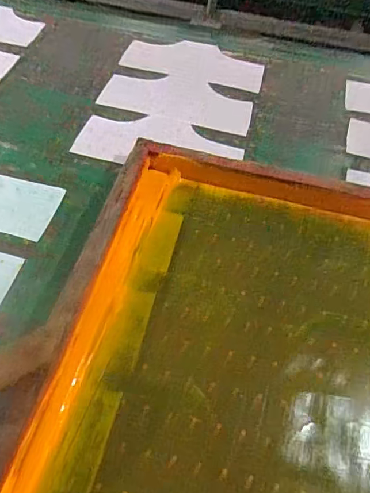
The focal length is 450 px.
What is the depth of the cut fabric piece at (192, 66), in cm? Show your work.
Endpoints: (127, 47), (262, 74)
Real size ~ 31.4 cm
Apparent size = sqrt((262 - 127)**2 + (74 - 47)**2) = 138 px
Depth = focal length * real size / apparent size = 450 * 31.4 / 138 = 102.4 cm
